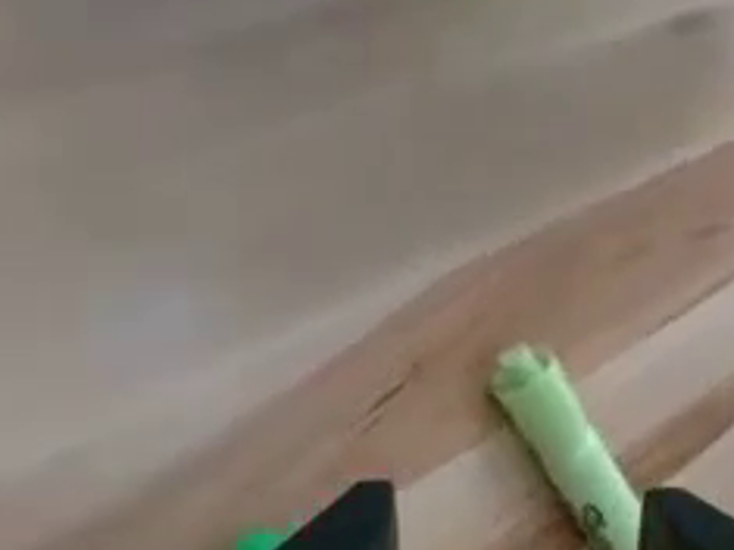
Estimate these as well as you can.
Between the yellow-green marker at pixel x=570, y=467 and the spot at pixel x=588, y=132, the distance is 9.8 centimeters.
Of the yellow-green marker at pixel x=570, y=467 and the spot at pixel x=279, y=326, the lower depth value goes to the spot at pixel x=279, y=326.
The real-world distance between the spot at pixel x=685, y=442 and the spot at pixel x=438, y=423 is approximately 10.4 centimeters.
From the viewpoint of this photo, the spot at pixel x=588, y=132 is 29.5 centimeters away.
